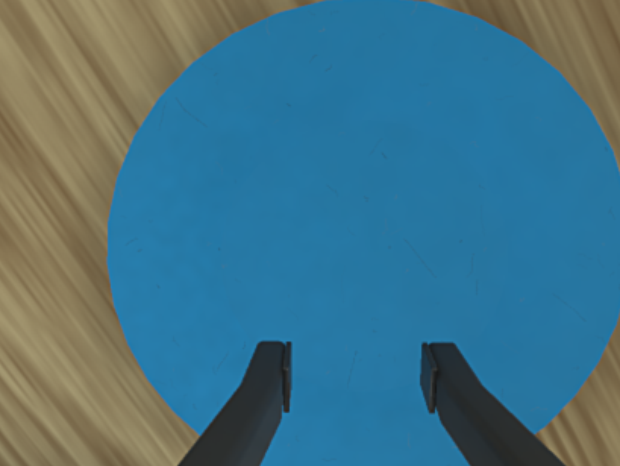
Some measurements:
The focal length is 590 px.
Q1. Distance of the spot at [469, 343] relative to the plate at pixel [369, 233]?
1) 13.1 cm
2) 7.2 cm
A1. 2) 7.2 cm

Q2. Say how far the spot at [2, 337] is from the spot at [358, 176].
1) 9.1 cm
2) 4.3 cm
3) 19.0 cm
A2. 3) 19.0 cm

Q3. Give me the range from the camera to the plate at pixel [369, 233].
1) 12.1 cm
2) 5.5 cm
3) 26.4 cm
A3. 3) 26.4 cm

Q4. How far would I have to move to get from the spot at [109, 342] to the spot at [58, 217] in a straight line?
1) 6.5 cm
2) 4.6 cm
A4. 1) 6.5 cm

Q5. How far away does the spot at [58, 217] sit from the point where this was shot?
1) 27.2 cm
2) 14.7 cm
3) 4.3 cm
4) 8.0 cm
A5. 1) 27.2 cm

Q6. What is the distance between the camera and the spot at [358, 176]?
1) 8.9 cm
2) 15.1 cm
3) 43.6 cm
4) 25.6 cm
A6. 4) 25.6 cm

